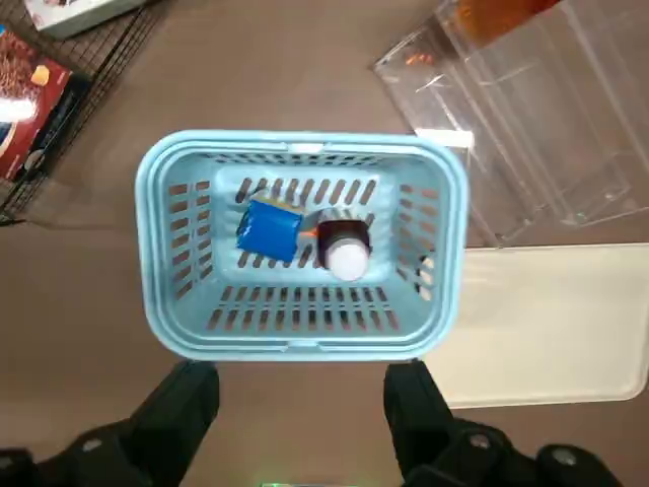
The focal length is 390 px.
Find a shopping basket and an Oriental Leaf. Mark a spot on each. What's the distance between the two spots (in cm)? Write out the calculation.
Shopping basket: at (161, 294), depth ≈ 39.8 cm
Oriental Leaf: at (346, 252), depth ≈ 36.9 cm
Difference across the image ≈ 19.2 cm
Depth difference = 39.8 − 36.9 = 2.9 cm
Straight-line distance = √(difference across the image² + depth difference²) = √(19.2² + 2.9²) = 19.4 cm
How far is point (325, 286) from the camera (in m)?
0.568
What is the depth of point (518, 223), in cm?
58.0
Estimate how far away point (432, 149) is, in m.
0.375
